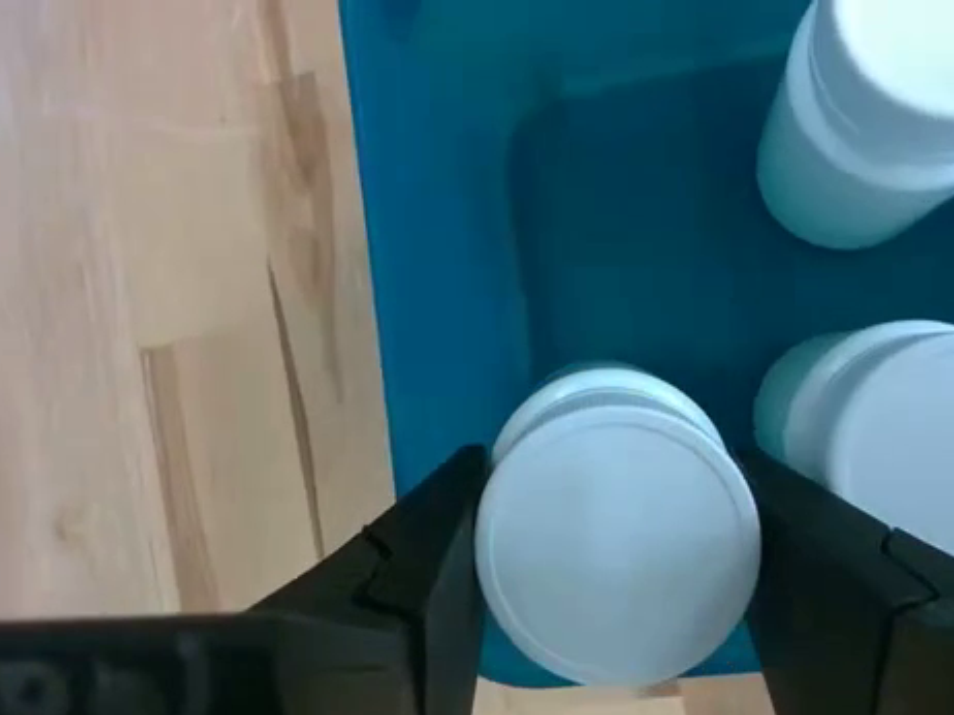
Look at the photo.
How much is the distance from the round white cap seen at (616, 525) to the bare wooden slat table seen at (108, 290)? Approx. 18 cm.
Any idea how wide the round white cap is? Approx. 4 cm.
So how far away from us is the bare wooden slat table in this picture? Approx. 19 cm.
